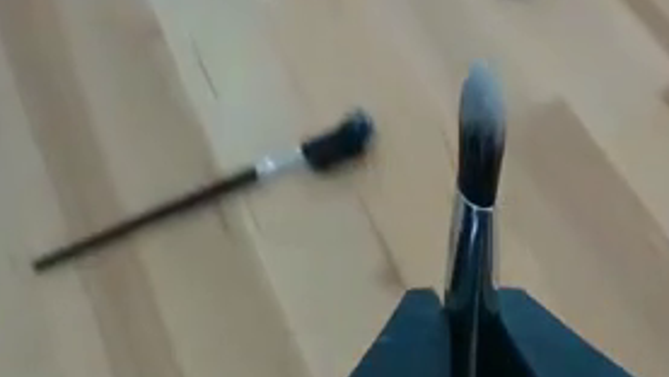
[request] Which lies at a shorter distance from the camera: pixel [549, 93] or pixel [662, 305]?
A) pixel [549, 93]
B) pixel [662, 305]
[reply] B)
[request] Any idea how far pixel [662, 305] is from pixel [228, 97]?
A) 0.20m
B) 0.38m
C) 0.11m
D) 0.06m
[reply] A)
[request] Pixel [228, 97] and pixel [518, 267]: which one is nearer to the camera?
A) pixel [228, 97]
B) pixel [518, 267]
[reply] B)
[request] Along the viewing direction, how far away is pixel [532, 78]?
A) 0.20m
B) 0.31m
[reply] B)
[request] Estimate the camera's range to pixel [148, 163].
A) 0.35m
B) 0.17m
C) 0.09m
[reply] A)
